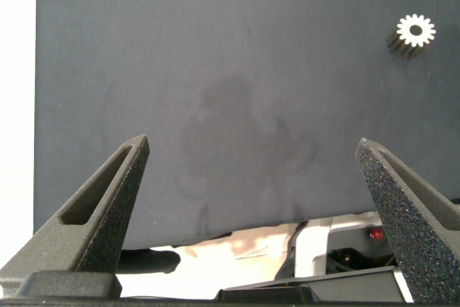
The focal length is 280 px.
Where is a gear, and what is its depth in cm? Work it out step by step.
Position in the image: (412, 37)
Opposite edges: (397, 27), (427, 44)
Size in pixels = √((427 - 397)² + (44 - 27)²) = 34 px
Physical size ≈ 3.9 cm
Distance = focal length × physical size / size in pixels = 280 × 3.9 / 34 = 32.1 cm
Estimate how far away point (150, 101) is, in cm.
34.9
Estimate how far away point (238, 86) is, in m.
0.345
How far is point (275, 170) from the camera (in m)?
0.321
